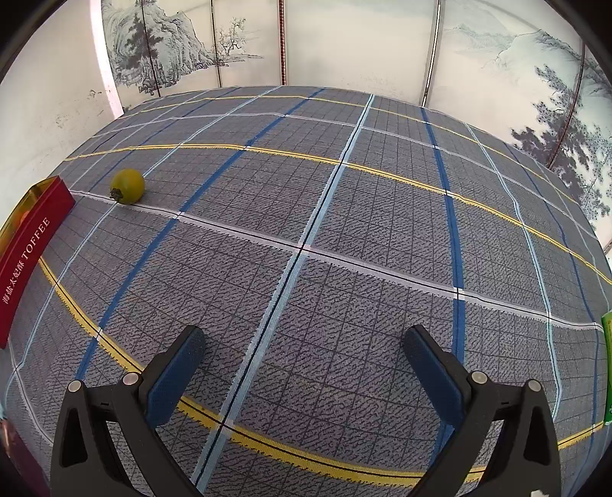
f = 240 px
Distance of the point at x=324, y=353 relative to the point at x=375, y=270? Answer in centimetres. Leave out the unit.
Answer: 5.8
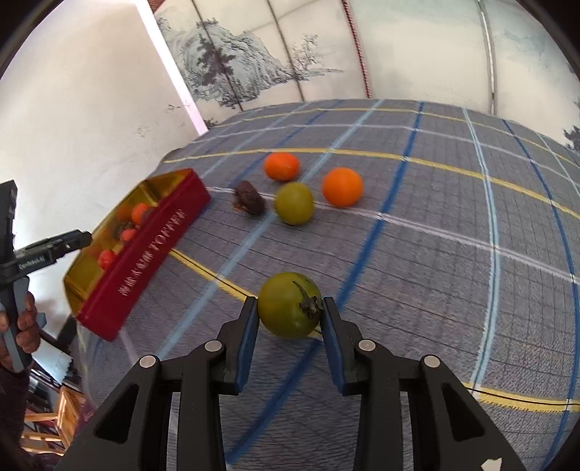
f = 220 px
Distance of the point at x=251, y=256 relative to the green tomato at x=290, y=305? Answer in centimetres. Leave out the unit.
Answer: 9.7
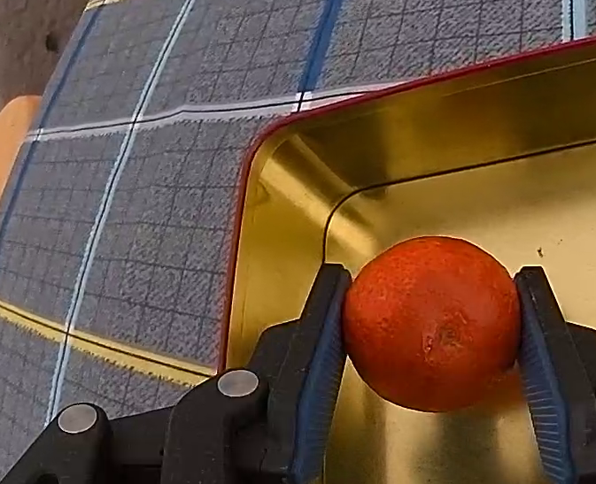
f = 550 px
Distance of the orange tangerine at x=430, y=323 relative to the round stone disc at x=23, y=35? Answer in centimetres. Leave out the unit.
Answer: 152.6
